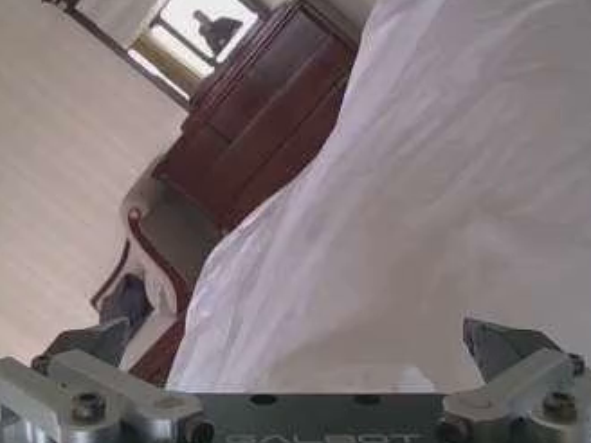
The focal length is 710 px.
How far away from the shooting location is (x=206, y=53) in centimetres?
367.9

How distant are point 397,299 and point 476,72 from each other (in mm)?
362

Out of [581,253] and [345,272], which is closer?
[581,253]

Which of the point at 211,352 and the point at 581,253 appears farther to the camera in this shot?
the point at 211,352

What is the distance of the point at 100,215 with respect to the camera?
4.186 metres

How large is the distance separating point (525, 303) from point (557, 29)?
499 mm

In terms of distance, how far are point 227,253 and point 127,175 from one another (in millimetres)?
2359

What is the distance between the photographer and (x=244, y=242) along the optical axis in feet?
5.853

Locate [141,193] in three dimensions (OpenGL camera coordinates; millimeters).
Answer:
(-745, 138, -3381)

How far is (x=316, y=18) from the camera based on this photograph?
3.128 meters

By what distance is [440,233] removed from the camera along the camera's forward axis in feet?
2.129

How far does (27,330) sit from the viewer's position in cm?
459.5

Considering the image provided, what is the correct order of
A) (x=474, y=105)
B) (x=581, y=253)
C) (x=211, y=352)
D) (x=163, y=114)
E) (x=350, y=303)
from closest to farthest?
(x=581, y=253) < (x=350, y=303) < (x=474, y=105) < (x=211, y=352) < (x=163, y=114)

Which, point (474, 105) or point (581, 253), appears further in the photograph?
point (474, 105)

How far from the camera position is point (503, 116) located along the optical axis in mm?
744

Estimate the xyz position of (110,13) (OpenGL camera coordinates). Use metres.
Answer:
(-0.975, 1.099, -3.612)

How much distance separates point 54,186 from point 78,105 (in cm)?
54.1

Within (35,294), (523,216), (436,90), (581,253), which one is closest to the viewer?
(581,253)

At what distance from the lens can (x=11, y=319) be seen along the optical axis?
4.570m

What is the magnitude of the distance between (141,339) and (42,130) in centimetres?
139.5

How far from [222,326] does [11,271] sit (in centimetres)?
340.6

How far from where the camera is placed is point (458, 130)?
2.563 feet

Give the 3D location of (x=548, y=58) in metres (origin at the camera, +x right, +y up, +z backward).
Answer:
(0.291, 0.189, -0.813)
